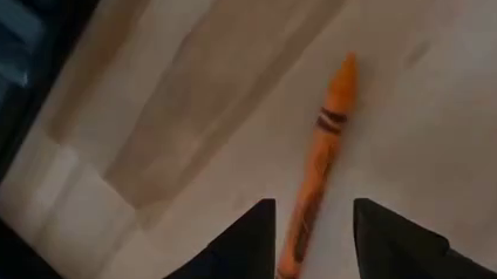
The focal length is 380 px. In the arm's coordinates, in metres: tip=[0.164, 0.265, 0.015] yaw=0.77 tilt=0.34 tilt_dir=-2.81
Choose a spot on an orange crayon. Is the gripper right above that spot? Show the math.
Orange crayon: pixel (317, 174)
Where the gripper would land: (335, 197)
Gap right in the image ~ -0.006 m
Gap up in the image ~ 0.008 m
Image right, in the arm's axes = (cos(yaw), sin(yaw)) = (cos(0.77), sin(0.77)) = (0.718, 0.696)
Image up, in the arm's axes = (-sin(yaw), cos(yaw)) = (-0.696, 0.718)
Move = gap right * image right + gap up * image up = -0.006 * (0.718, 0.696) + 0.008 * (-0.696, 0.718) = (-0.010, 0.002) m
Target = tip + move = (0.164, 0.265) + (-0.010, 0.002) = (0.154, 0.267) m
Distance to move = sqrt((-0.010)**2 + 0.002**2) = 0.010 m
Lined up (within 0.02 m)? 0.010 < 0.02, so yes
